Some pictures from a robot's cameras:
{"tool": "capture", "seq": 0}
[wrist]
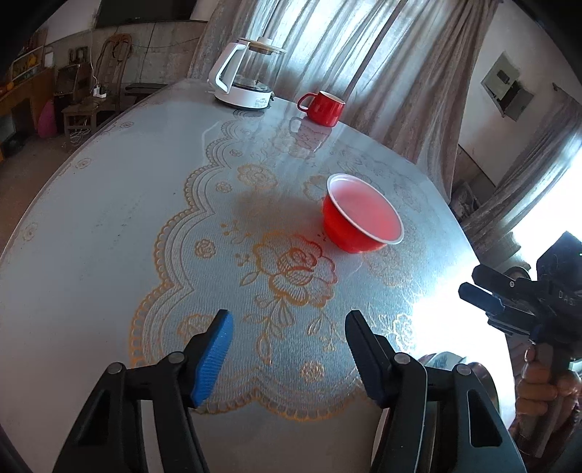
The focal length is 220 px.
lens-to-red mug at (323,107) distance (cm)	49.4
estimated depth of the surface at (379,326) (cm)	22.3
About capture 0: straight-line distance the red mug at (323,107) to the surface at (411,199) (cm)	32.7
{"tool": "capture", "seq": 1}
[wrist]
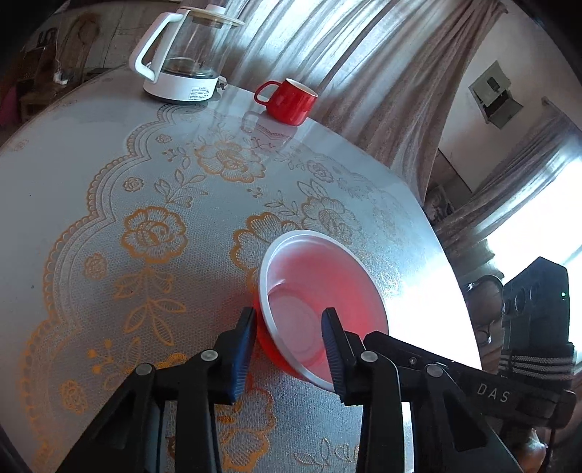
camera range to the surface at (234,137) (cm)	28.9
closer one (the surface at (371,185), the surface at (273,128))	surface at (273,128)
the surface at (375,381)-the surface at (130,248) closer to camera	surface at (375,381)
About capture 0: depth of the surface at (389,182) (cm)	48.0
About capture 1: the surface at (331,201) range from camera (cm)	32.3
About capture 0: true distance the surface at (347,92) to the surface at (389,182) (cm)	135.3
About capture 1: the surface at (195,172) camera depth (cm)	21.4
